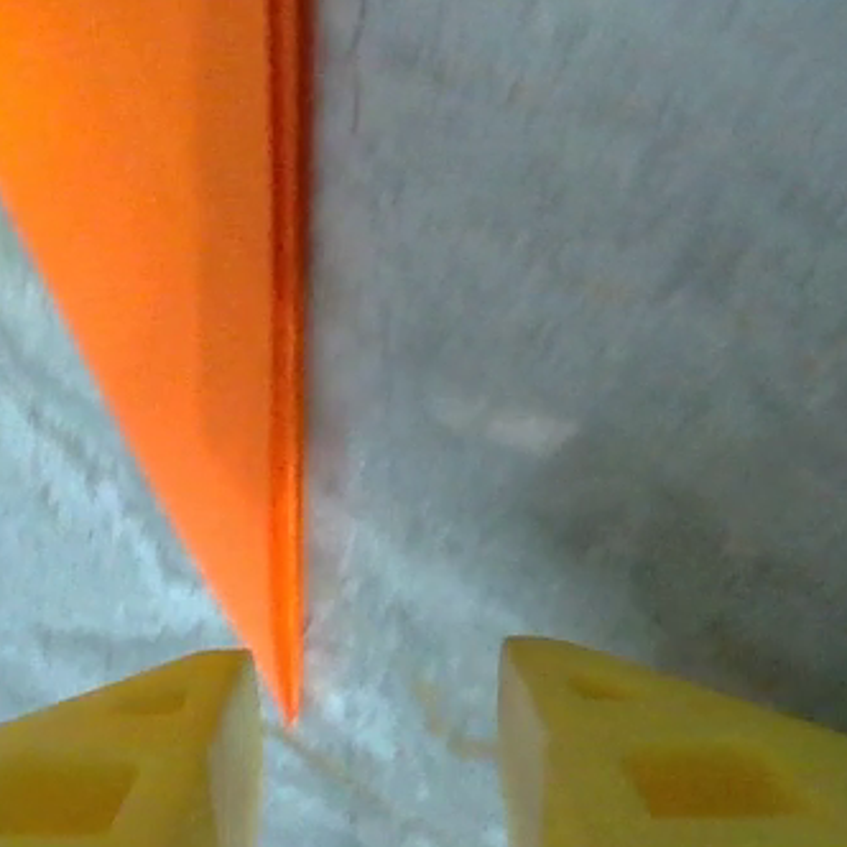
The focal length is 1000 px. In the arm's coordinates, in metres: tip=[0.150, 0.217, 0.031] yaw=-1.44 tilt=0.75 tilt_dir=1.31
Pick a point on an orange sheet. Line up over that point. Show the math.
Orange sheet: pixel (118, 57)
Going straight down, the gripper lands at: (494, 616)
Gap right in the picture ≈ -0.056 m
Gap up in the picture ≈ 0.062 m
Picture right, in the arm's axes = (cos(yaw), sin(yaw)) = (cos(-1.44), sin(-1.44)) = (0.130, -0.991)
Picture up, in the arm's axes = (-sin(yaw), cos(yaw)) = (0.991, 0.130)
Move = gap right · picture right + gap up · picture up = -0.056 · (0.130, -0.991) + 0.062 · (0.991, 0.130) = (0.054, 0.064) m
Goal = tip + move = (0.150, 0.217) + (0.054, 0.064) = (0.204, 0.281) m
Length of the move = √(0.054² + 0.064²) = 0.084 m
Already lined up (within 0.02 m)? 0.084 ≥ 0.02, so no
